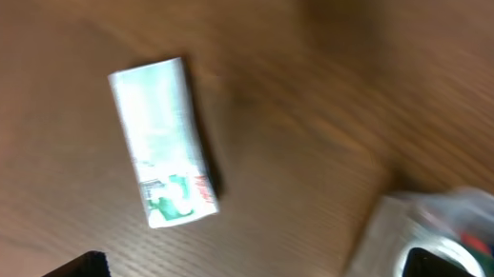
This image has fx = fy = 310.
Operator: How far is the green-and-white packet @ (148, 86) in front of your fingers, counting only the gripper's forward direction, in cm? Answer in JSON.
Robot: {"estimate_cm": 15.2}
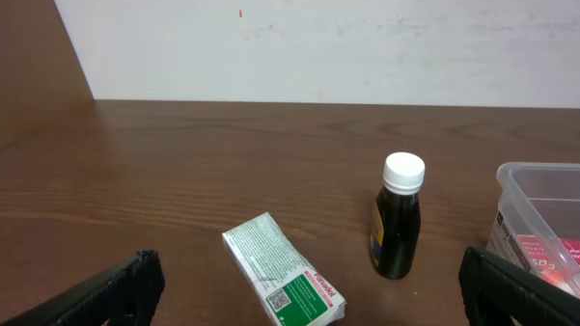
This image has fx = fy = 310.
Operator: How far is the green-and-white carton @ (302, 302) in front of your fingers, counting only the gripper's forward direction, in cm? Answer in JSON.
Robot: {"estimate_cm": 8.6}
